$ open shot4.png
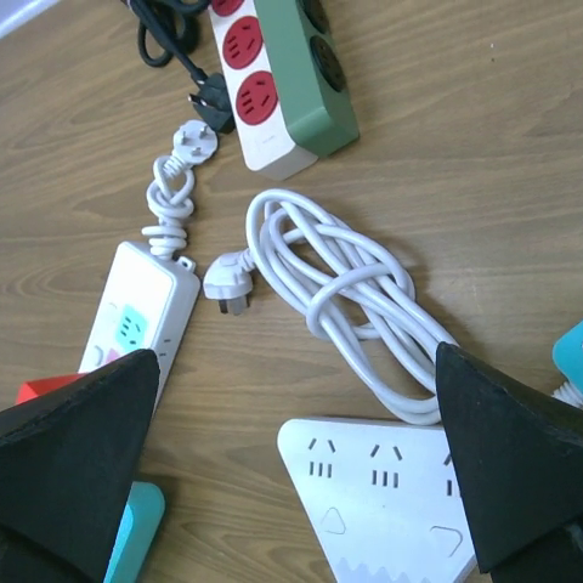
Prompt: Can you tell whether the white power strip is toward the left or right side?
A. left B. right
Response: A

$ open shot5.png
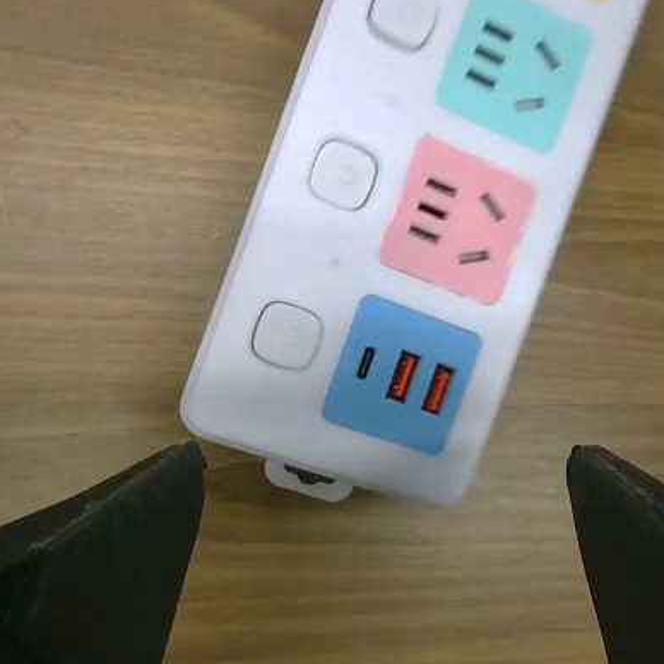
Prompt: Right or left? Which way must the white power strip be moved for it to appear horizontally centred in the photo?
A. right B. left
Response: B

